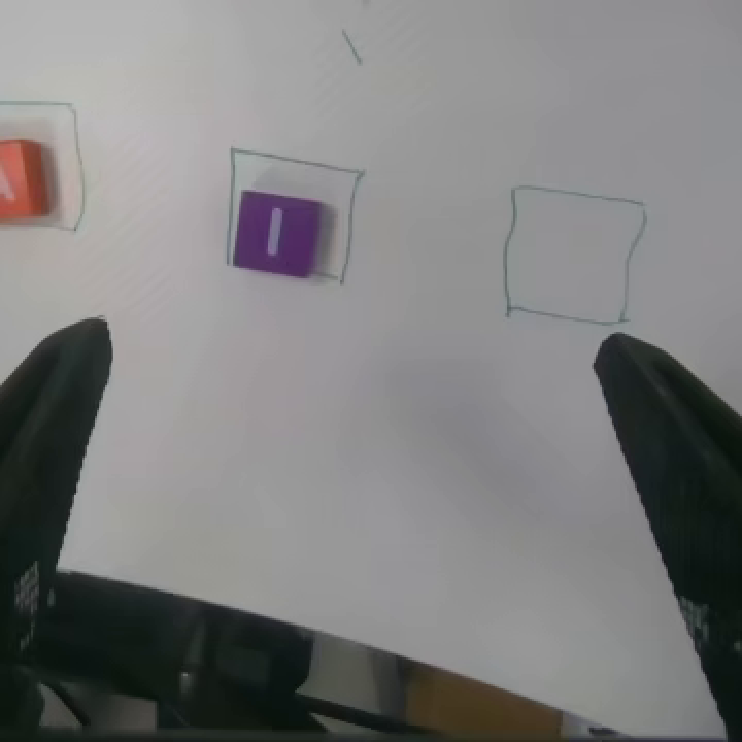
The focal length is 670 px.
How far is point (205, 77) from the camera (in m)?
0.260
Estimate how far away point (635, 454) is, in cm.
11.1
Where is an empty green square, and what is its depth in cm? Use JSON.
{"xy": [576, 256], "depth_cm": 26.0}
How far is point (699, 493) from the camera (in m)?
0.093
